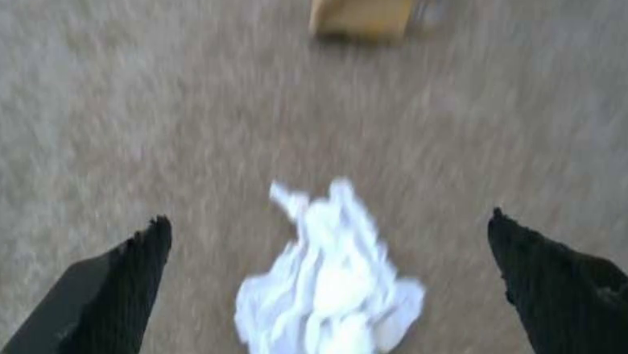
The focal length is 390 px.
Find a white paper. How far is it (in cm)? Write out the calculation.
Position in the image: (331, 308)
Opposite edges: (248, 277), (408, 327)
Size in the image = sqrt((408 - 248)**2 + (327 - 277)**2) = 168 px
True size ~ 9.7 cm
Depth = focal length * true size / size in the image = 390 * 9.7 / 168 = 22.5 cm
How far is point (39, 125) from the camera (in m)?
0.291
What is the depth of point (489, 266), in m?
0.255
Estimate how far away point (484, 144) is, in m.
0.284
